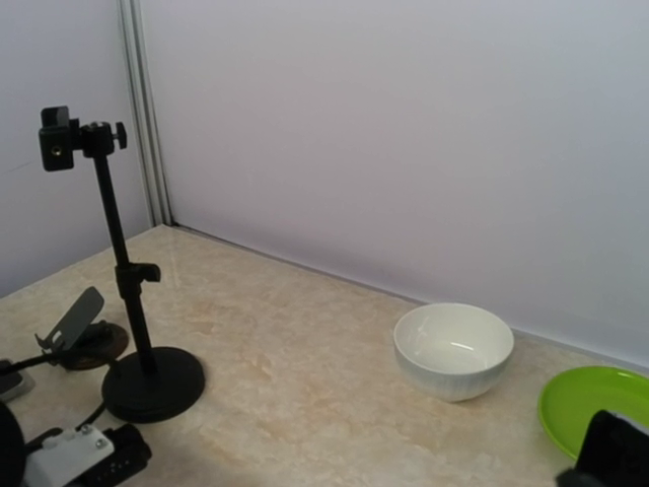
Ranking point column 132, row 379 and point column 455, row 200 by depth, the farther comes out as point column 455, row 200.
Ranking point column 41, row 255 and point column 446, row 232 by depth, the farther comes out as point column 41, row 255.
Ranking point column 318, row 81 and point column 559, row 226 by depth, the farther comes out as point column 318, row 81.
